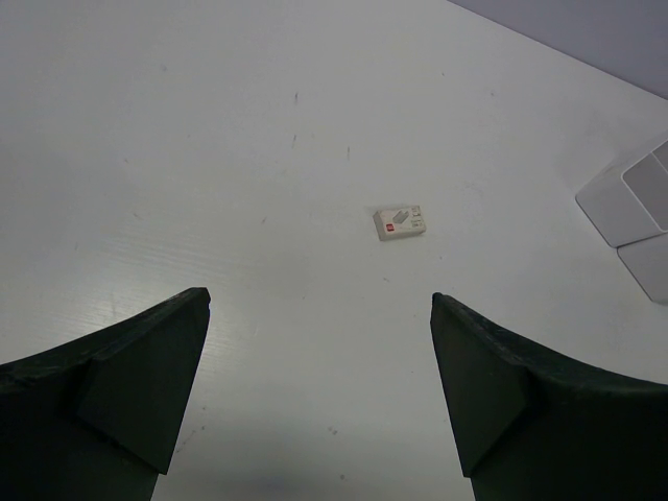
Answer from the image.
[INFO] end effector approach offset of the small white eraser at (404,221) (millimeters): 232
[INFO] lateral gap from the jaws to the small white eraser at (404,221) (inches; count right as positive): 3
